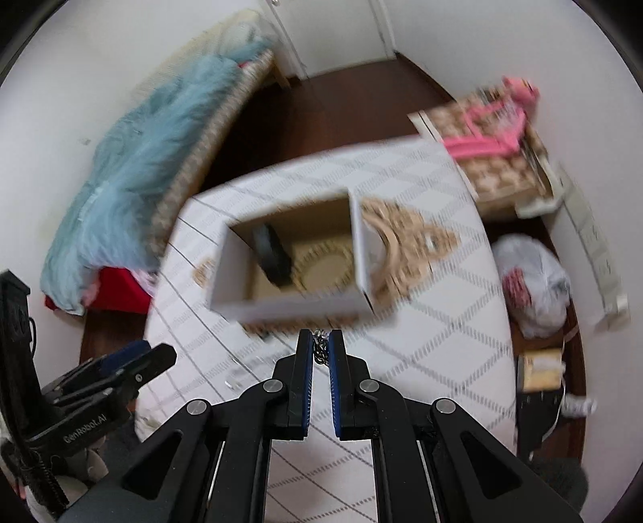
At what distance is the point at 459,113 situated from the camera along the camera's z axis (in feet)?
2.054

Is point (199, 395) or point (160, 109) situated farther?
point (160, 109)

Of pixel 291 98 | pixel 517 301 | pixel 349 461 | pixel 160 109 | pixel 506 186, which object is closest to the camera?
pixel 349 461

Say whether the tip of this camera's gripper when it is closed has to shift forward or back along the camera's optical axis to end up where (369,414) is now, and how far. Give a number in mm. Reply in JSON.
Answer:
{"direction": "back", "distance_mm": 63}

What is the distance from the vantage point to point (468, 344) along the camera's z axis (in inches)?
8.59

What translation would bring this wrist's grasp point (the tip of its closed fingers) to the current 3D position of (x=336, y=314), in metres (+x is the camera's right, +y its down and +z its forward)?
(0.018, 0.007, 0.141)

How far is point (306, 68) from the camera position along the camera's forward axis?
1.723 meters

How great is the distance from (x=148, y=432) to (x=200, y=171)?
0.784 m

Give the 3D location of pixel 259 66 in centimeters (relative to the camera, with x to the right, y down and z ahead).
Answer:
(-40.0, -138.9, 118.9)

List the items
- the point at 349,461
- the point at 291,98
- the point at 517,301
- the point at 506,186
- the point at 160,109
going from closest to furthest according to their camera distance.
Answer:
the point at 349,461, the point at 517,301, the point at 506,186, the point at 160,109, the point at 291,98

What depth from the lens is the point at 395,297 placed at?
270 millimetres

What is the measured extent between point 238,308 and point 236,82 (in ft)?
4.297

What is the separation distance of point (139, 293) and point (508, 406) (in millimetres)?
854

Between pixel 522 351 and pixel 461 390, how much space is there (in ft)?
1.743

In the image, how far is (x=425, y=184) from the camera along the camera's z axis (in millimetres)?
320

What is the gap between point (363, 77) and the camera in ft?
4.905

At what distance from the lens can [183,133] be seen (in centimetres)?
64.5

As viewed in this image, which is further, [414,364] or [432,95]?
[432,95]

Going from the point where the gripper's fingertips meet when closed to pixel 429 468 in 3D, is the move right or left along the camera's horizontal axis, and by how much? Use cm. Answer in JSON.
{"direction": "right", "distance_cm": 2.9}

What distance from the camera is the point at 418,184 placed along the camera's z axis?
0.325 m

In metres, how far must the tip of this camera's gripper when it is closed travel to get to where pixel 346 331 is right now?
0.149

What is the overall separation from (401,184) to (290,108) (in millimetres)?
1661

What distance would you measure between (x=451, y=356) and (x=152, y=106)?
89.29 inches

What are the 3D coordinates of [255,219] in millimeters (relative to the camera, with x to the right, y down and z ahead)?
(-82, -70, 308)

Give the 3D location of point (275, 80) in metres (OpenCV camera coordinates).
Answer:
(-0.417, -1.843, 1.812)

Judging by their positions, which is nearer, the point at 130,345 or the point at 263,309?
the point at 130,345

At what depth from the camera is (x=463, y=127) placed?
2.027 feet
